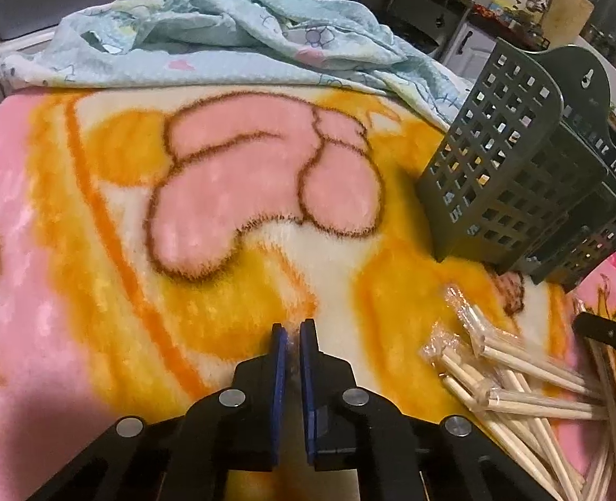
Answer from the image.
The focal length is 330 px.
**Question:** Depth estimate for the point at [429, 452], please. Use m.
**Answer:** 0.062 m.

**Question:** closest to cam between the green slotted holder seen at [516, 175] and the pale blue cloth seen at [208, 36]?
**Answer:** The green slotted holder.

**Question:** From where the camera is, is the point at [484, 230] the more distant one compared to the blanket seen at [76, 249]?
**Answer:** Yes.

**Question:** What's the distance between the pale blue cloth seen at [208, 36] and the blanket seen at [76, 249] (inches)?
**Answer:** 9.0 in.

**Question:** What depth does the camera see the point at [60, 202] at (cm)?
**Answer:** 12.3 cm.

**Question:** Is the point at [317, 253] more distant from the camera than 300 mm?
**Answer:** No.

